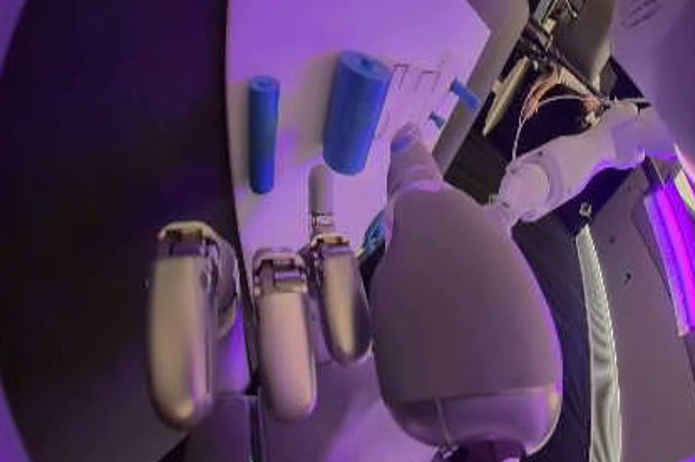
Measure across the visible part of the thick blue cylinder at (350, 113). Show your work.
True size ≈ 3.3 cm
Edges: (326, 107), (378, 121)
Size in the image = √((378 − 326)² + (121 − 107)²) = 54 px
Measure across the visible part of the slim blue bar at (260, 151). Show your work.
True size ≈ 4.7 cm
Edges: (259, 193), (264, 77)
Size in the image = √((264 − 259)² + (193 − 77)²) = 116 px
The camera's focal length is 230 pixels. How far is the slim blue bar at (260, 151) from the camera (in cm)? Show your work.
Depth = focal length × true size / size in the image = 230 × 4.7 / 116 = 9.3 cm
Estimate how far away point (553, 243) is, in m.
1.883
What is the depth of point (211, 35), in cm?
6.3
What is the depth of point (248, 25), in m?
0.070
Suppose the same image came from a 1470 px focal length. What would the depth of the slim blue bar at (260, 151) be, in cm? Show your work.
Depth = focal length × true size / size in the image = 1470 × 4.7 / 116 = 59.6 cm
